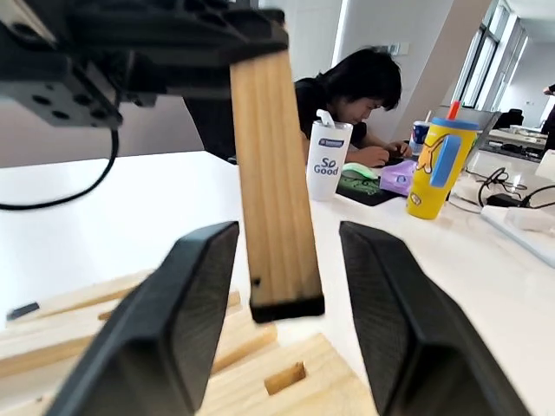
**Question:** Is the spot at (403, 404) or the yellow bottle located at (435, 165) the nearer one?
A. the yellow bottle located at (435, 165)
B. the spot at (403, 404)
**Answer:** B.

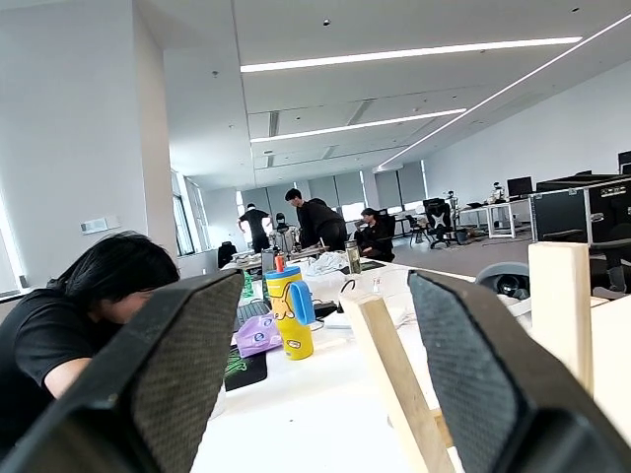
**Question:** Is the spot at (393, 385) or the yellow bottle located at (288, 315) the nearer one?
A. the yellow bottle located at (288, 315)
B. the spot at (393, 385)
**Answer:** B.

